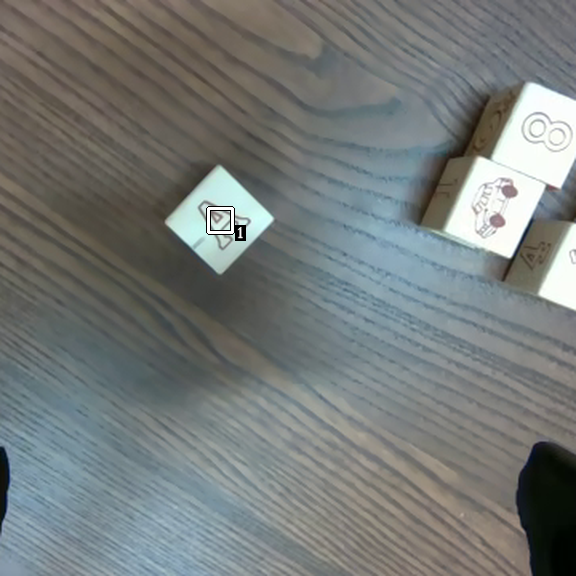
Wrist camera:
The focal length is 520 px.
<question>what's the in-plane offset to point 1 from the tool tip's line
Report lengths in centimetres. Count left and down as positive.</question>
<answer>0.8, -1.0</answer>
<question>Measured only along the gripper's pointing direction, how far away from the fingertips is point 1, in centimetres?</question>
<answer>11.6</answer>
